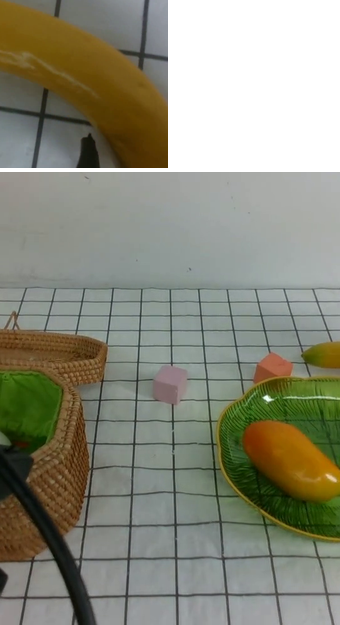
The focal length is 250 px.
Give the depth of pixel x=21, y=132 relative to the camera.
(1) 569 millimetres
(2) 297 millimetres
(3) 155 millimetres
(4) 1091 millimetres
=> 3
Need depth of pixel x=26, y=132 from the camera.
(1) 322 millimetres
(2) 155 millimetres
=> 2
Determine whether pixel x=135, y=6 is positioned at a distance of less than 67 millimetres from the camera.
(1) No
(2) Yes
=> 1
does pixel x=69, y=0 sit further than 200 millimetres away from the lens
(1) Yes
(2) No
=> 2
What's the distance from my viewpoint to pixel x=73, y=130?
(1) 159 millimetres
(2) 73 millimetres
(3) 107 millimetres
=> 1
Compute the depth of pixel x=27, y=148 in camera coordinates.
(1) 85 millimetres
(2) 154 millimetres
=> 2
